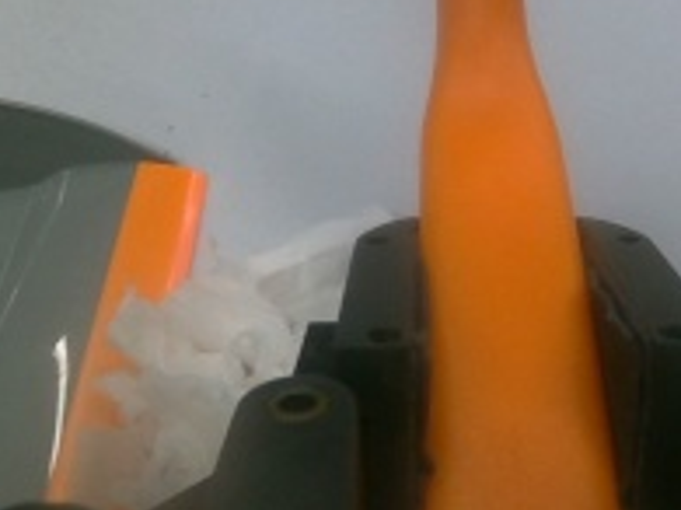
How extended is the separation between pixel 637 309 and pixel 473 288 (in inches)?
0.84

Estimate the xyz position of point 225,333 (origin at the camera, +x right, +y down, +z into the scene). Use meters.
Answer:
(-0.025, 0.017, 0.172)

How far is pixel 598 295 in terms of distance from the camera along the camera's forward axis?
3.43 inches

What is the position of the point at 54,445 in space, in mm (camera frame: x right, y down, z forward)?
(-57, 39, 162)

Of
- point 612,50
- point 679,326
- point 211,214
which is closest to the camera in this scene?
point 679,326

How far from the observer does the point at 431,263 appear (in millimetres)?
103

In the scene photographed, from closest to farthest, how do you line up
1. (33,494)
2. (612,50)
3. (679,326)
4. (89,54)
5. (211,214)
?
(679,326) < (33,494) < (211,214) < (612,50) < (89,54)

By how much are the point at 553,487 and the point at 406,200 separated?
123mm

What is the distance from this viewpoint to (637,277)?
0.284ft

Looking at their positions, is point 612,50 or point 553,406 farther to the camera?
point 612,50

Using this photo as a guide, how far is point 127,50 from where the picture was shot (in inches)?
9.34

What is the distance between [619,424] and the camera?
0.08m

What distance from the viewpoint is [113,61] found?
236 mm

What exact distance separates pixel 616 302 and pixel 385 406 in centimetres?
2.9

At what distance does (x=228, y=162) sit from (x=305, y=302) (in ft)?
0.17

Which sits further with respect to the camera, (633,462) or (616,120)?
(616,120)

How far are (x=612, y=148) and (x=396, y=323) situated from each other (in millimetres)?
136

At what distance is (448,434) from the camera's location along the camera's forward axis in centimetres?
8.2

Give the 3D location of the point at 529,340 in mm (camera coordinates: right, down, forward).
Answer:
(22, 10, 87)

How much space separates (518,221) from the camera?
103mm

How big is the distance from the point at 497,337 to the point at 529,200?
0.03 meters

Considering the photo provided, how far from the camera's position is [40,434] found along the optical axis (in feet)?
0.54

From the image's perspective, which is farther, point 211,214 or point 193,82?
point 193,82
